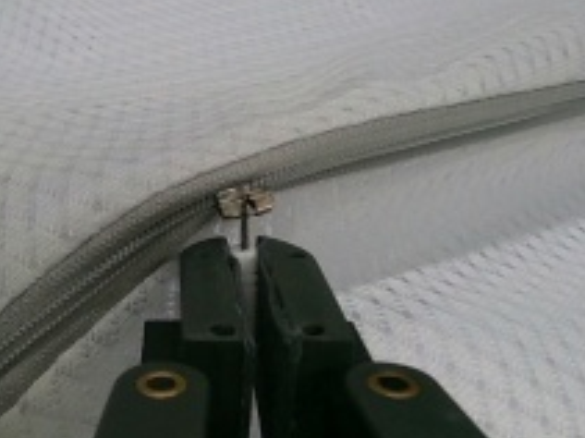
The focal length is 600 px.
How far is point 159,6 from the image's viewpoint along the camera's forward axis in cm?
23.4

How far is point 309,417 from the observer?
3.03 inches

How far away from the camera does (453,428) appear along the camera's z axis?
0.215ft

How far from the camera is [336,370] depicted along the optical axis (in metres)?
0.077

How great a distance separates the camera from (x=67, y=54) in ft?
0.646

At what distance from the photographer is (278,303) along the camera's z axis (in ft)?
0.282

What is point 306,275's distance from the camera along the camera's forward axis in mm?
92

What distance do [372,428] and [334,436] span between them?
1.3 cm

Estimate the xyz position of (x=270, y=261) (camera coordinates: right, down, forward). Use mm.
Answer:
(-4, 7, 97)

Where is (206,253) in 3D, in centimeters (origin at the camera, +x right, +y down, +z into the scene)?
(-1.5, 0.6, 10.0)

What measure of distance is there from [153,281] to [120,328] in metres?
0.012

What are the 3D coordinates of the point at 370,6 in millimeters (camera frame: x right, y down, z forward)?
(31, -91, 274)

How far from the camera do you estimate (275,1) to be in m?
0.257

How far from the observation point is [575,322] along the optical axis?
0.176 metres
